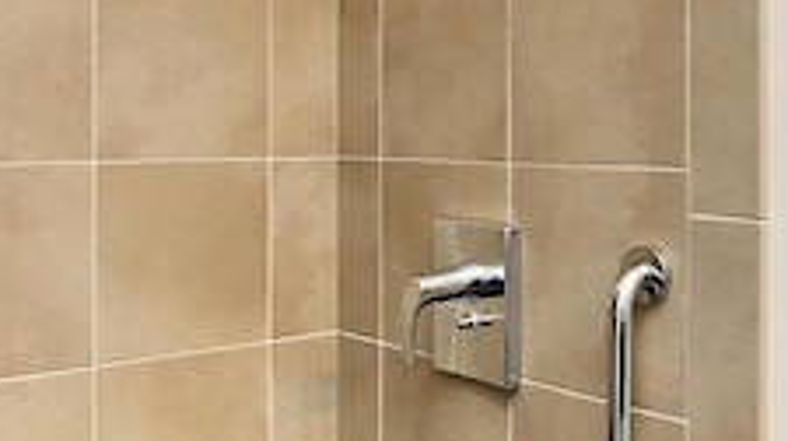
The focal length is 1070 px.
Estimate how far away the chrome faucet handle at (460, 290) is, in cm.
149.7
